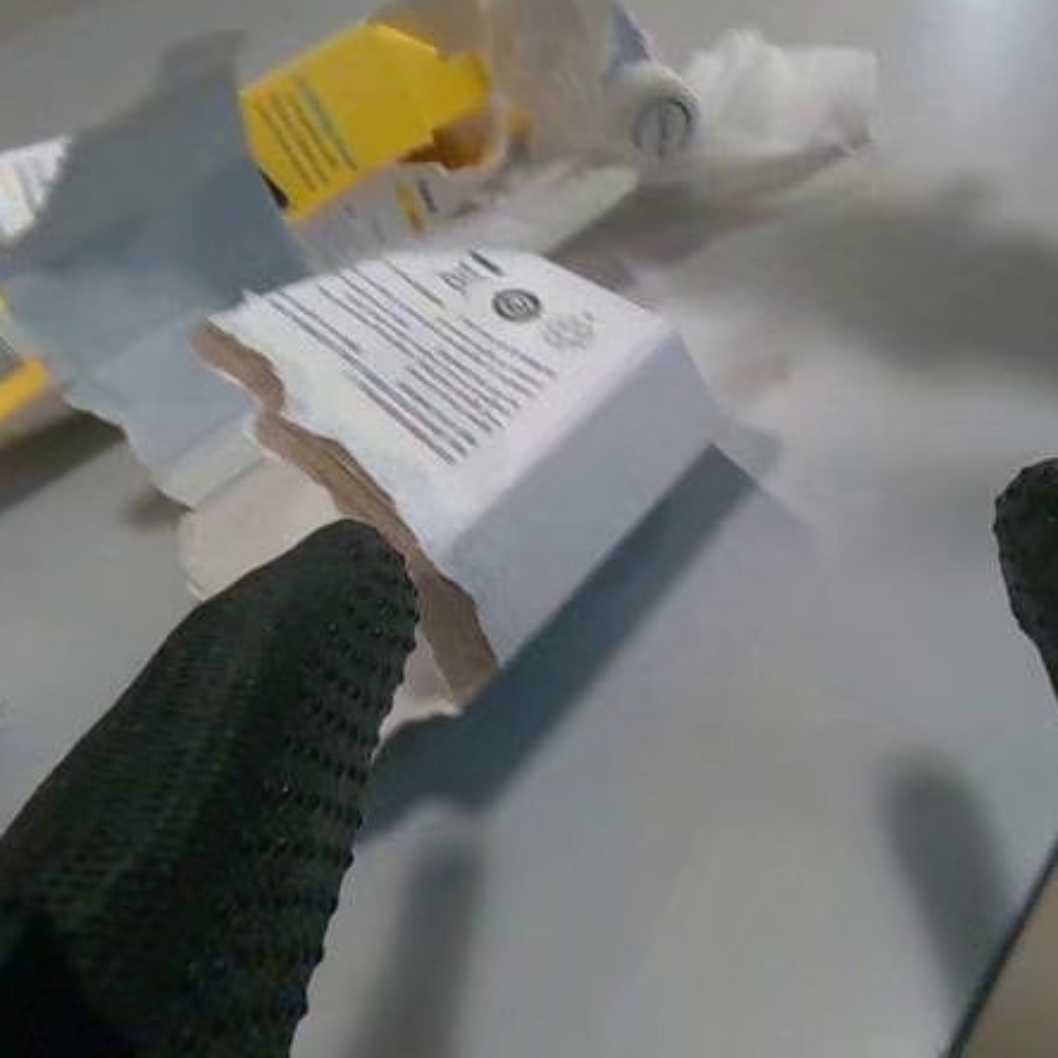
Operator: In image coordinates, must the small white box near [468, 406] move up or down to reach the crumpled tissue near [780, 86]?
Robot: Up.
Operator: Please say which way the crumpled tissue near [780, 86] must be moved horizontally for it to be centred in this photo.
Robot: Left.
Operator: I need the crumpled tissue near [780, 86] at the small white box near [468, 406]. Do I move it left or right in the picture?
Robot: Left.
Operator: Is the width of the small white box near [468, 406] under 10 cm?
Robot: Yes.
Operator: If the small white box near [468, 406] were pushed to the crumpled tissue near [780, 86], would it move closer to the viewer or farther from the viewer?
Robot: Farther.
